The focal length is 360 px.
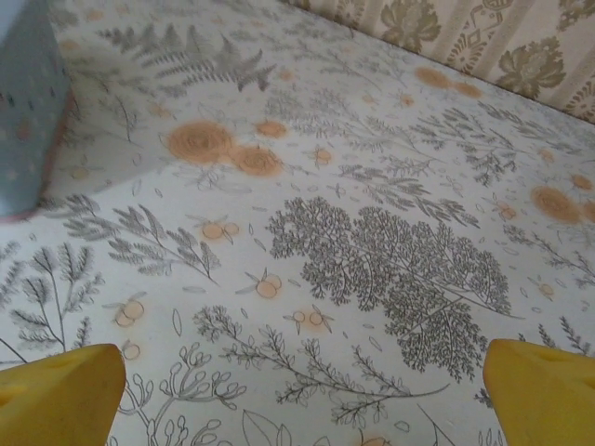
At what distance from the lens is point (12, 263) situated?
176 mm

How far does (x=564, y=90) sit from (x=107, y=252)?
471mm

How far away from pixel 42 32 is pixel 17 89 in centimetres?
5.3

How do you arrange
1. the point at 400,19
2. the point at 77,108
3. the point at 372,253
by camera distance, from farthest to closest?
the point at 400,19
the point at 77,108
the point at 372,253

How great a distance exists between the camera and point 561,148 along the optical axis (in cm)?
35.0

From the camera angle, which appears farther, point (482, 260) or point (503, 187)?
point (503, 187)

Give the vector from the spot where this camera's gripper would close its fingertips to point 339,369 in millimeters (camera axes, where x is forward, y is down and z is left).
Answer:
(83, 36, -18)

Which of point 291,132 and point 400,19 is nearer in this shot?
point 291,132

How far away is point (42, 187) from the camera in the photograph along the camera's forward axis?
0.21 metres

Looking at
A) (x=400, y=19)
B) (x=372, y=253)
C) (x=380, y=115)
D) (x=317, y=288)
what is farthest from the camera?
(x=400, y=19)

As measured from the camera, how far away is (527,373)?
0.254 feet

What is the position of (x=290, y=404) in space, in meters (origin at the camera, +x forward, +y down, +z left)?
(0.162, 0.082, 0.004)

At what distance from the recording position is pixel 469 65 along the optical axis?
16.26 inches

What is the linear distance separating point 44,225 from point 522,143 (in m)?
0.39

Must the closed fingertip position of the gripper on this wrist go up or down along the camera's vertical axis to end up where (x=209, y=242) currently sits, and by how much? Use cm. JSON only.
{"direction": "up", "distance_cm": 2.5}

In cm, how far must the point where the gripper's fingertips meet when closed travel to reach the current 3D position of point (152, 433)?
9.4

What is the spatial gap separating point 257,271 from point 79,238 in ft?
0.32

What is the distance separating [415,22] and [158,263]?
0.38 meters

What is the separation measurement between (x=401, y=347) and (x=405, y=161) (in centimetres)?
15.3

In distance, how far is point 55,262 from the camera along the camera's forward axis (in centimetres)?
18.1

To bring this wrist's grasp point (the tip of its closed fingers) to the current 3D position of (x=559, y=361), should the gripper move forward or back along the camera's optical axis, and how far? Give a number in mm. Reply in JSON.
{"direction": "back", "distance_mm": 18}

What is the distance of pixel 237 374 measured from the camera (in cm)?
16.5

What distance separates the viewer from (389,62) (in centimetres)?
38.8

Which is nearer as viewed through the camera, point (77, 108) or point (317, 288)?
point (317, 288)

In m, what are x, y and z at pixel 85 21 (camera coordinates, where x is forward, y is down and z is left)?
(0.321, -0.180, 0.191)

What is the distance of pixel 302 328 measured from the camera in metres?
0.18

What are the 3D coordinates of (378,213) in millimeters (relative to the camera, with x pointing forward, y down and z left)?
(246, -6, -53)
